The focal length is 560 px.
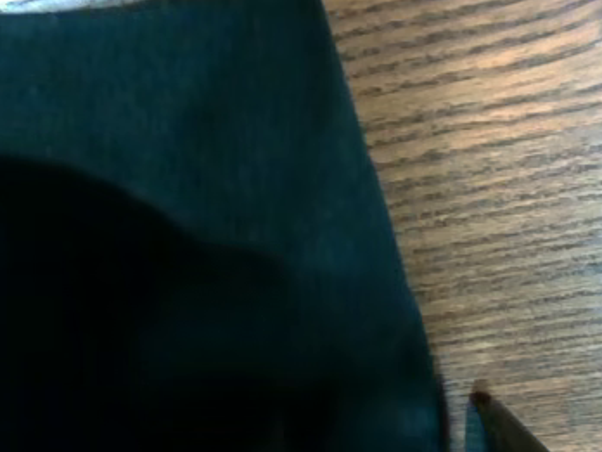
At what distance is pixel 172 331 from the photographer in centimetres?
9.7

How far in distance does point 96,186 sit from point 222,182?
20 millimetres

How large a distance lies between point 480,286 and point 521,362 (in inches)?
0.62

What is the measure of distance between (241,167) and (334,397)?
41 mm

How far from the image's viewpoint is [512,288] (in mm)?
84

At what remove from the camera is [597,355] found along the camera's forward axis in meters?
0.085

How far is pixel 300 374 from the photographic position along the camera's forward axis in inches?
3.72

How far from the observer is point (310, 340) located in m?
0.092

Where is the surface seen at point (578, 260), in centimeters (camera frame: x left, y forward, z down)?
(-4.2, 8.0, 0.5)

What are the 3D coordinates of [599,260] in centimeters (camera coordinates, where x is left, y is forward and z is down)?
(-4.5, 8.0, 0.5)

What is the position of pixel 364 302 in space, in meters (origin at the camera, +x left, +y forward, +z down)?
(-0.010, 0.088, 0.012)

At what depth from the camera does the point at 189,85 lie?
0.081m

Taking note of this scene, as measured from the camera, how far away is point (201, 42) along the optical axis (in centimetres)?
7.9

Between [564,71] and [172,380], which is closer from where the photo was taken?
[564,71]

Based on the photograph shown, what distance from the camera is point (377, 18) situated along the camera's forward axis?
7.5cm

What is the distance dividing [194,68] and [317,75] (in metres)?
0.017

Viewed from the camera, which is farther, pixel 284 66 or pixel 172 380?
pixel 172 380

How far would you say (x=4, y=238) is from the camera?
96 millimetres

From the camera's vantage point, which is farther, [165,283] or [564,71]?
[165,283]
